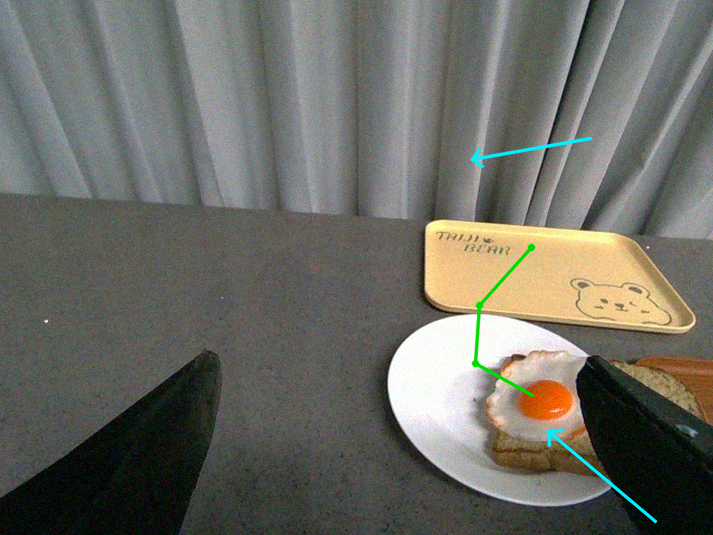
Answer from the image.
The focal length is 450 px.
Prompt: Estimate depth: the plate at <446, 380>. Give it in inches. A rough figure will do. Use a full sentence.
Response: Looking through the camera, the plate at <446, 380> is about 17 inches away.

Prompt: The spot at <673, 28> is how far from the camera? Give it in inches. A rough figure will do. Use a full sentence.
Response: Looking through the camera, the spot at <673, 28> is about 21 inches away.

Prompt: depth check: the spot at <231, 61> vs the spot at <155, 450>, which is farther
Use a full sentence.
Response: Between the spot at <231, 61> and the spot at <155, 450>, the one lying at greater depth is the spot at <231, 61>.

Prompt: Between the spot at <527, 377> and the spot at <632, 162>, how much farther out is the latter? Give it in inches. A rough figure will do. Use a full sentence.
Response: With the spot at <527, 377> set to zero depth, the spot at <632, 162> sits at 10 inches.

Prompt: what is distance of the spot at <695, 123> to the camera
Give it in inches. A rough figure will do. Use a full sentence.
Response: From where the picture was taken, the spot at <695, 123> is about 24 inches away.

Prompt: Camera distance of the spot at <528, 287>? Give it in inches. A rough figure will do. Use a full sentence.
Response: Relative to the camera, the spot at <528, 287> sits at a depth of 22 inches.

